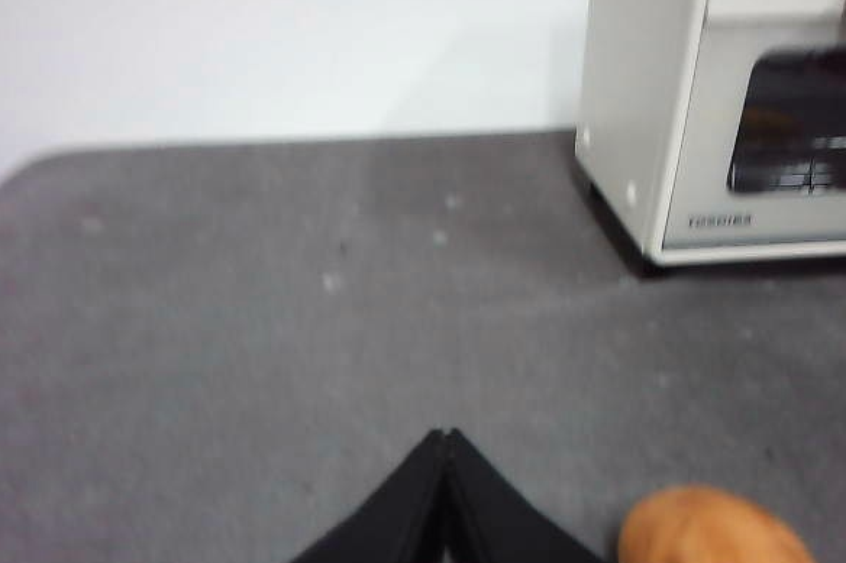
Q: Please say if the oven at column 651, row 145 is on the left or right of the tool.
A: The oven at column 651, row 145? right.
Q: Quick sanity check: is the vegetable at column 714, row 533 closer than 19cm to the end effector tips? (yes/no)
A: Yes.
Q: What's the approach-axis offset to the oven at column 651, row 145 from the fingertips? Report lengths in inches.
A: It's 12.6in.
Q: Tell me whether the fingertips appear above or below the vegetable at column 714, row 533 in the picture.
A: In the picture, the fingertips are above the vegetable at column 714, row 533.
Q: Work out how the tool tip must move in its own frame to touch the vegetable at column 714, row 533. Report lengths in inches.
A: Move the gripper 3.4in to the right, 2.7in down and 2.7in forward.
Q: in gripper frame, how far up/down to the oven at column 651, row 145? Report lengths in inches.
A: The gripper's vertical error to the oven at column 651, row 145, expressed in its own frame, is 1.1in up.
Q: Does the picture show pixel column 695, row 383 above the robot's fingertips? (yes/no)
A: Yes.
